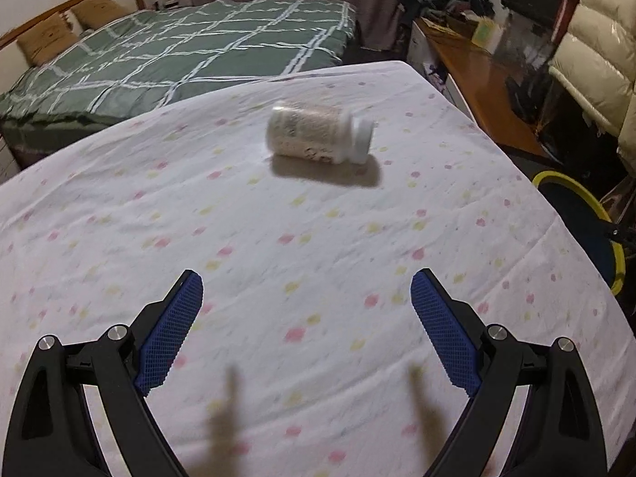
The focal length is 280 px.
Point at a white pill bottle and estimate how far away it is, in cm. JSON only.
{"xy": [315, 137], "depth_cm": 21.2}
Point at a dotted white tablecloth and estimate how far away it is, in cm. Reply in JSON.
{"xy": [215, 246], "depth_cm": 18.2}
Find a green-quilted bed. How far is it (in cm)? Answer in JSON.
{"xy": [178, 50], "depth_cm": 99.5}
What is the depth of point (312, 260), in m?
0.18
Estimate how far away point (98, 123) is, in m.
0.72
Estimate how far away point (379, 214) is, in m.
0.20
